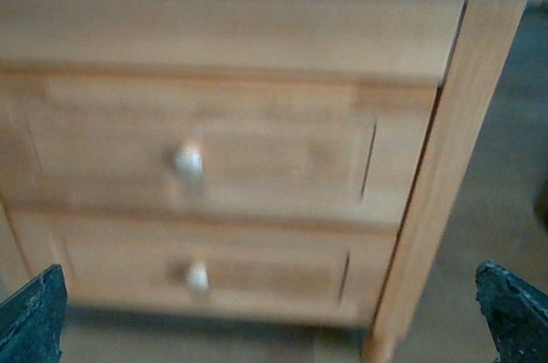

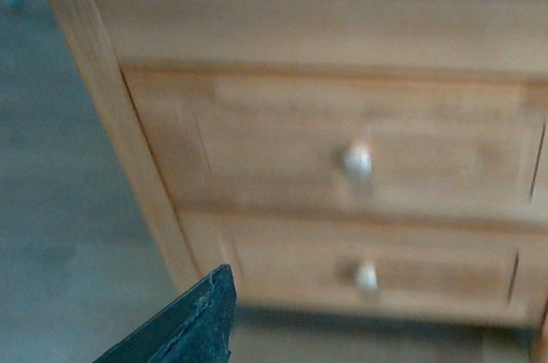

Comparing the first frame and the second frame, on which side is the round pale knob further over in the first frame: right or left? left
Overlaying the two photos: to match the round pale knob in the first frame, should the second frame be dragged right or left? left
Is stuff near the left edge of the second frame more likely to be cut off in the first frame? yes
